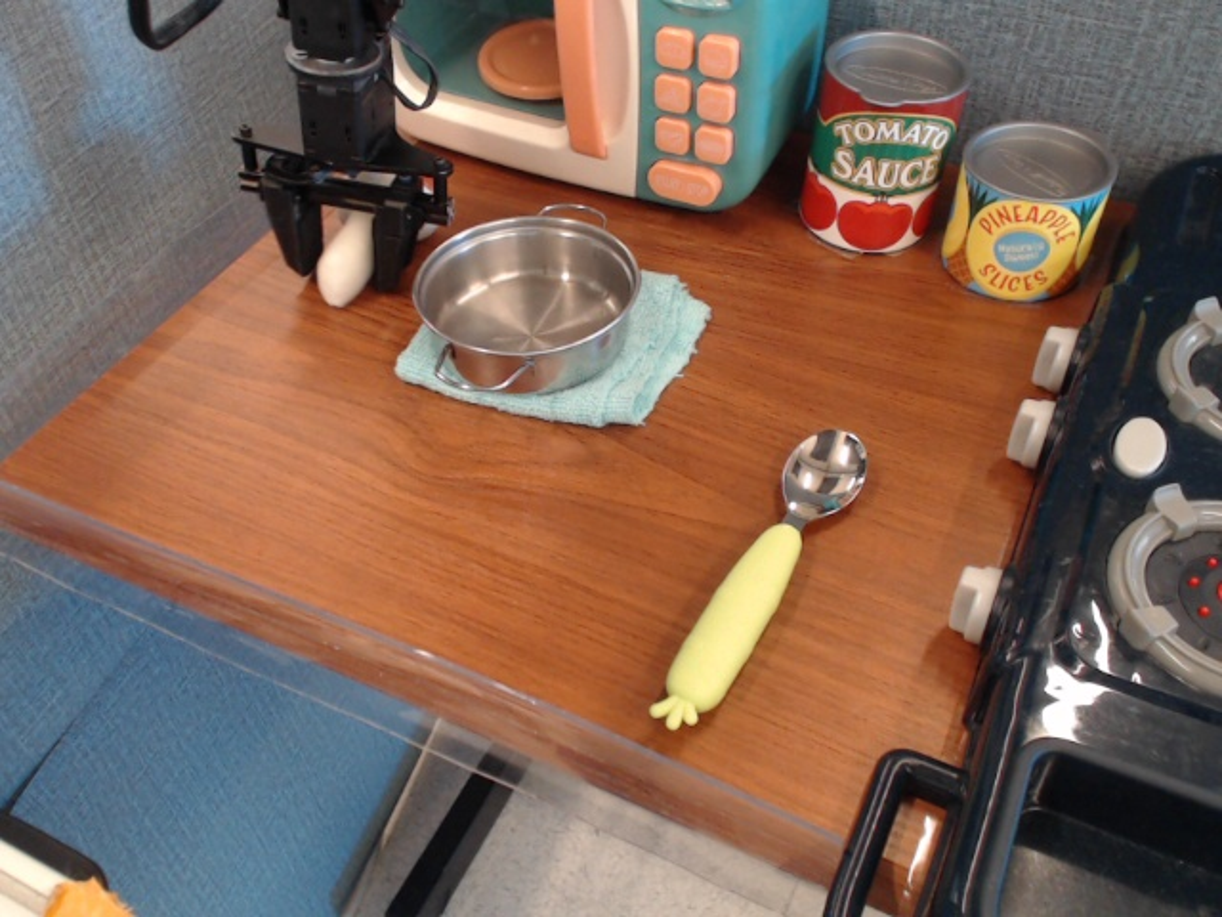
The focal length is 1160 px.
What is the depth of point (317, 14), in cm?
47.5
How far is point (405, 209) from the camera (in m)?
0.524
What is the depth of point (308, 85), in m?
0.496
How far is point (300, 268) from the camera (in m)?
0.560
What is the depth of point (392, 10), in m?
0.499
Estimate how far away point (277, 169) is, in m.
0.533
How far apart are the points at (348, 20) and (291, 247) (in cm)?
11.8
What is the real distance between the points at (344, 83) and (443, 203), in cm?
6.8
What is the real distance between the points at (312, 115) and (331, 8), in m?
0.050
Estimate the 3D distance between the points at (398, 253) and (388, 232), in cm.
1.1
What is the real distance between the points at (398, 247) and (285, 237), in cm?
5.6
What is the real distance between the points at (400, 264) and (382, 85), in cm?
8.0
